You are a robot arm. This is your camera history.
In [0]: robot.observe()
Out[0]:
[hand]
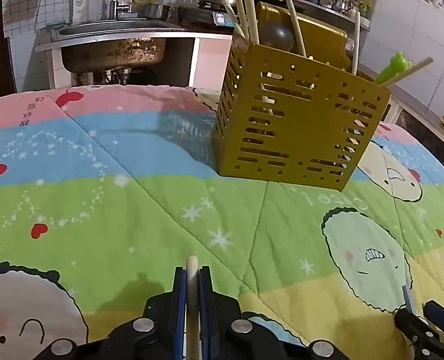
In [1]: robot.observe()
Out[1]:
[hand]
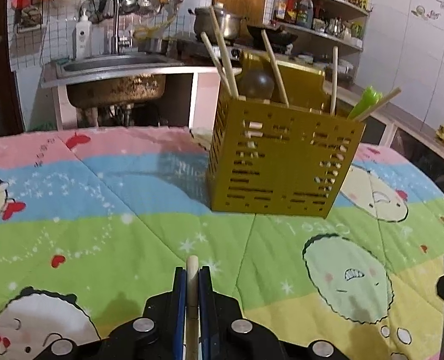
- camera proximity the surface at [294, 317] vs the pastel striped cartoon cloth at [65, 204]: The surface at [294, 317]
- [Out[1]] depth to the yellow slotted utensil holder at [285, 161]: 265 mm
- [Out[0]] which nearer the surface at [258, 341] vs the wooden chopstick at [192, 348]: The surface at [258, 341]
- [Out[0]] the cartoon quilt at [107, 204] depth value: 194 mm
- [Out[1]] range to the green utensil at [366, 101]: 236 mm
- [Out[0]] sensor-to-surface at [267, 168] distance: 257 mm
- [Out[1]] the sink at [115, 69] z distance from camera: 877 mm
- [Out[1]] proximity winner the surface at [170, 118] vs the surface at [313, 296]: The surface at [313, 296]
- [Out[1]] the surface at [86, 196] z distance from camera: 265 mm
